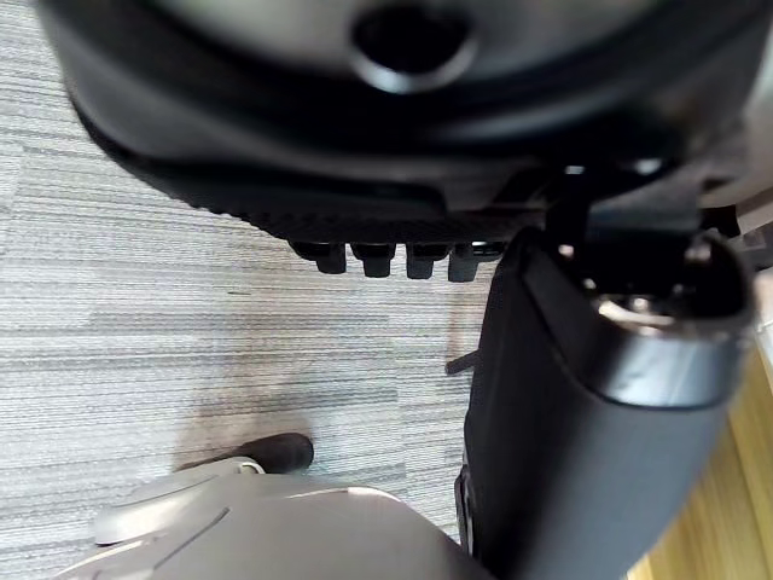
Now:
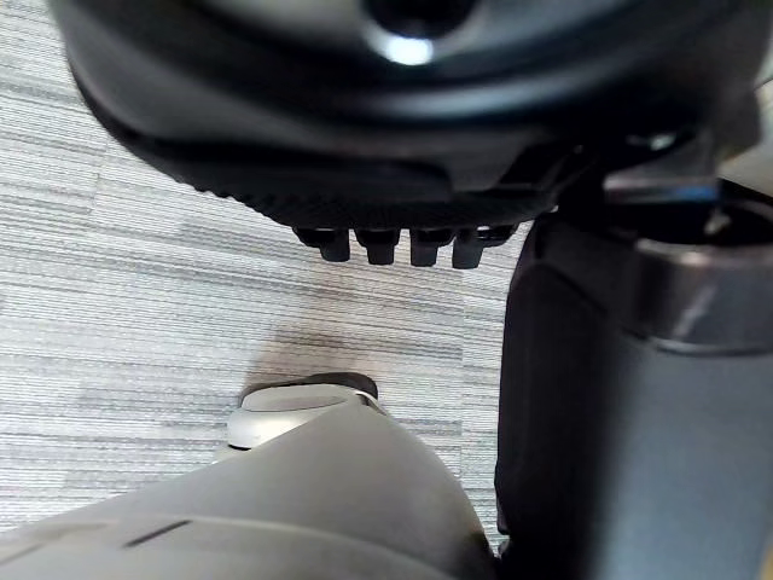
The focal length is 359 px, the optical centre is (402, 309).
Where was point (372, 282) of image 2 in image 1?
[297, 339]
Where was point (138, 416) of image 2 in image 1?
[63, 518]
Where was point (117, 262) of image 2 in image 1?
[26, 364]
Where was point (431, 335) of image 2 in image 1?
[364, 382]
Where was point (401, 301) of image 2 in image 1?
[329, 353]
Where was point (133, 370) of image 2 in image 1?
[52, 471]
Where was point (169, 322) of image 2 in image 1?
[86, 415]
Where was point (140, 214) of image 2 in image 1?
[46, 311]
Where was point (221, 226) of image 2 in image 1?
[132, 309]
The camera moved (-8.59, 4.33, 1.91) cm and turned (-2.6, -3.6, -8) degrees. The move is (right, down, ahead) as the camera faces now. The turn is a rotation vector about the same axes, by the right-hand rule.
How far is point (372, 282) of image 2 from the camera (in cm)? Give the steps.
Same point in image 1: (297, 339)
Lens distortion: small
Corrected for the turn = (297, 339) rotated by (2.6, 3.6, 8) degrees = (319, 309)
Shift in x = 319 − 372 = -53 px
Pixels from centre = 319 − 402 = -83 px
Depth = (focal length × move right − pixels from centre × move ahead) / shift = (359 × (-8.59) − (-83) × 1.91) / (-53) = (-3083.81 − (-158.53)) / (-53) = -2925.28 / (-53) = 55.2 cm
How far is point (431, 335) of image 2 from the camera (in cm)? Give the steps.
Same point in image 1: (364, 382)
Lens distortion: small
Corrected for the turn = (364, 382) rotated by (2.6, 3.6, 8) degrees = (378, 361)
Shift in x = 378 − 431 = -53 px
Pixels from centre = 378 − 402 = -24 px
Depth = (focal length × move right − pixels from centre × move ahead) / shift = (359 × (-8.59) − (-24) × 1.91) / (-53) = (-3083.81 − (-45.84)) / (-53) = -3037.97 / (-53) = 57.3 cm
